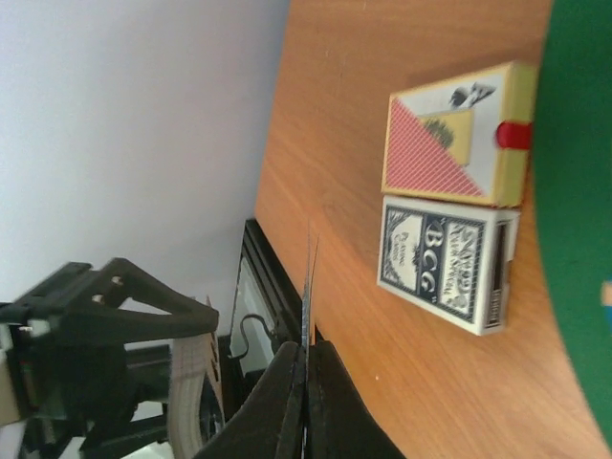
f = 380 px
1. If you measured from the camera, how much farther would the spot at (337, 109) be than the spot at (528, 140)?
17.0 centimetres
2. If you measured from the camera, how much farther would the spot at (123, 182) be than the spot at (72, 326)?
35.1 centimetres
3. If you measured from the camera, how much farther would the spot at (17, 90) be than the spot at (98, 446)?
22.2 centimetres
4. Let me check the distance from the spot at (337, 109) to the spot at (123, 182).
35.0 centimetres
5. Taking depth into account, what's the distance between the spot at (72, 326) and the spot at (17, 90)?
39.7 centimetres
